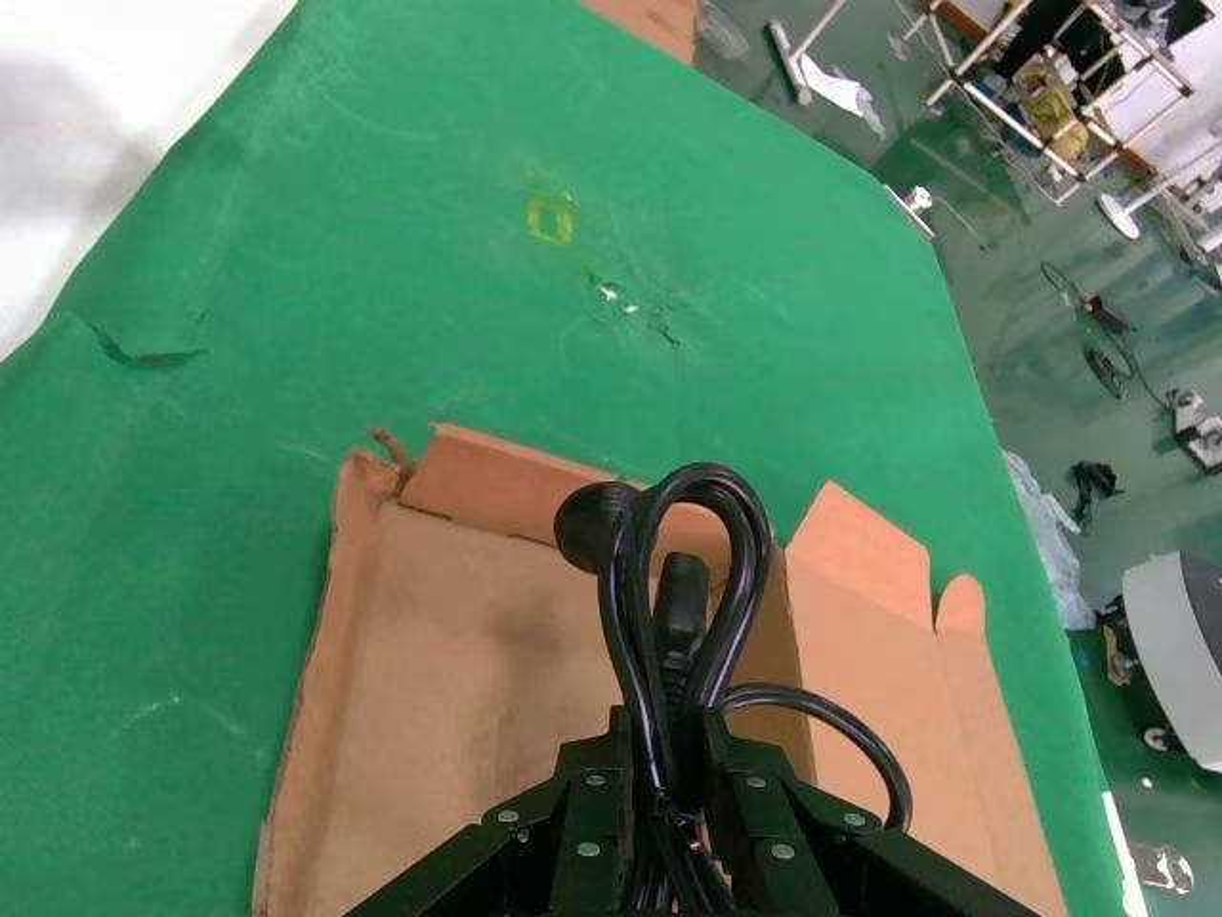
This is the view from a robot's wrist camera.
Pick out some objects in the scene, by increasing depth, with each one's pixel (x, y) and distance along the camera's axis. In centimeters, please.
1. open cardboard box: [453, 656], 31.0 cm
2. clear plastic bag: [1047, 518], 227.7 cm

